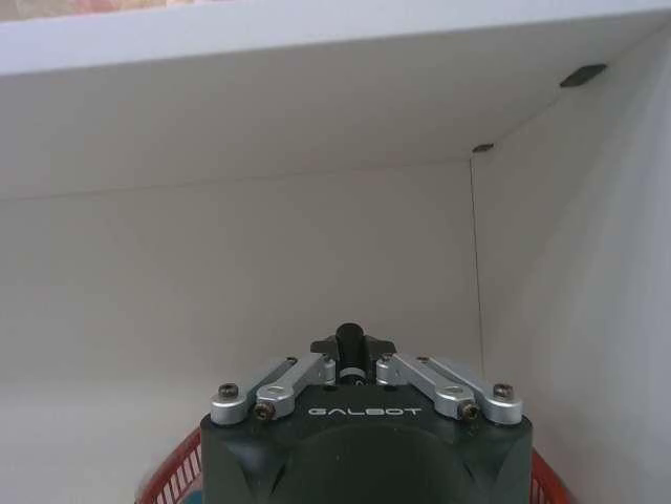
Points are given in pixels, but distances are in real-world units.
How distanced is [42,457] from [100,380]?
0.299 feet

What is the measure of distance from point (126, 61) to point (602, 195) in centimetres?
18.6

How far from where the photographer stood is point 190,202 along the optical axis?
339mm

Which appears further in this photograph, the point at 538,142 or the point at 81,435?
the point at 81,435

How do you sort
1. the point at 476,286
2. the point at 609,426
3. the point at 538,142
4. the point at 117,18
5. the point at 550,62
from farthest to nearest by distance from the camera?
the point at 476,286 > the point at 538,142 > the point at 609,426 > the point at 550,62 > the point at 117,18

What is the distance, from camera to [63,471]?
36.0 cm

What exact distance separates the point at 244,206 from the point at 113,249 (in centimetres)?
11.9

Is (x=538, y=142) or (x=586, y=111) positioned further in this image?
(x=538, y=142)

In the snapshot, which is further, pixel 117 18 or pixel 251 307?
pixel 251 307

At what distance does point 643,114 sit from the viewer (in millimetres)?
144

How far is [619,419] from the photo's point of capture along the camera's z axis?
0.544 feet

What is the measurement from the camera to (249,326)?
0.342m

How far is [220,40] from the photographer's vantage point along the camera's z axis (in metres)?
0.128

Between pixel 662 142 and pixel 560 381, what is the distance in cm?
12.5

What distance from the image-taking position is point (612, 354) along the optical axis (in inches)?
6.55

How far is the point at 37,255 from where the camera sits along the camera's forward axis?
1.159ft

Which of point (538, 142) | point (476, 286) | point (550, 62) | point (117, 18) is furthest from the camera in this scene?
point (476, 286)

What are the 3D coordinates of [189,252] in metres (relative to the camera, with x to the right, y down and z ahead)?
(-0.118, -0.003, 0.343)

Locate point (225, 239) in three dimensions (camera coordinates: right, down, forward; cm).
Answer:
(-8.6, -1.3, 34.1)

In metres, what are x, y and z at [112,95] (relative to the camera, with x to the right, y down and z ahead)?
(-0.081, -0.060, 0.153)

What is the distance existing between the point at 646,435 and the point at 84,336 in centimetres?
38.5

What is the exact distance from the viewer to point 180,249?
0.343 metres

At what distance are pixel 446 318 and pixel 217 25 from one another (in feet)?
0.889
